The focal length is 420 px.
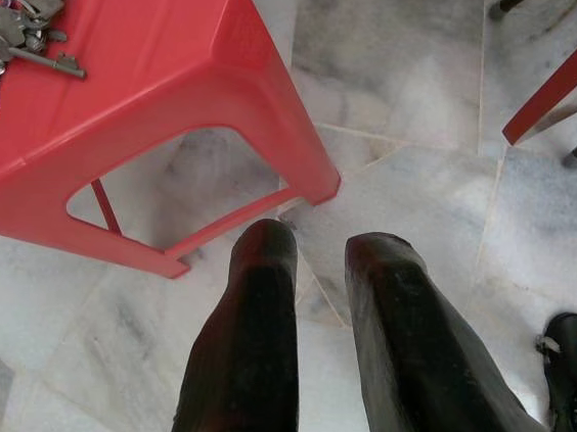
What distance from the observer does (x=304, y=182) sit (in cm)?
51.4

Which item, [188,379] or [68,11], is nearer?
[188,379]

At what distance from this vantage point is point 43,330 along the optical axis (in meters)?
0.719

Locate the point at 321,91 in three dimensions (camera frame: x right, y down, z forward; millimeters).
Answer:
(55, -207, 691)

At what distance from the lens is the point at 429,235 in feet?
2.106

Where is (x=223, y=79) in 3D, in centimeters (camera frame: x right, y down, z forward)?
(-3.8, -8.1, 24.6)

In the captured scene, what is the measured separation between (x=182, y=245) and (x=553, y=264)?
54.0 cm

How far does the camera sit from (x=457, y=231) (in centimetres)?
63.7

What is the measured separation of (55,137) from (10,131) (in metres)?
0.031

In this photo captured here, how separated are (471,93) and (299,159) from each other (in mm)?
383

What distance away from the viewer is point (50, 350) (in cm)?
71.4

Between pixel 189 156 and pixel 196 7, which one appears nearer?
pixel 196 7

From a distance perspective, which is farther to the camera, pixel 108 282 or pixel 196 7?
pixel 108 282

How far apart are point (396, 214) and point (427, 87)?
21.3cm

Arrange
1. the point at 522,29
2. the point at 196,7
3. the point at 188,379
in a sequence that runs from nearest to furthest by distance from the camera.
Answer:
the point at 188,379, the point at 196,7, the point at 522,29

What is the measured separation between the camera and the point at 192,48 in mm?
236

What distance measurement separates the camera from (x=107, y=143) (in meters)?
0.255

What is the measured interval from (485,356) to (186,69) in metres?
0.217

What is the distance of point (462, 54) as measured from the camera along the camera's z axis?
0.667 meters

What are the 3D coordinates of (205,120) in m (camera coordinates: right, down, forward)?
(-0.054, -0.063, 0.272)

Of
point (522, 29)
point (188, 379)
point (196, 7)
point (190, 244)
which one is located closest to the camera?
point (188, 379)

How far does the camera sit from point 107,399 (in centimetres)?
69.1

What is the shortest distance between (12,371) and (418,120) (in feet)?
2.662
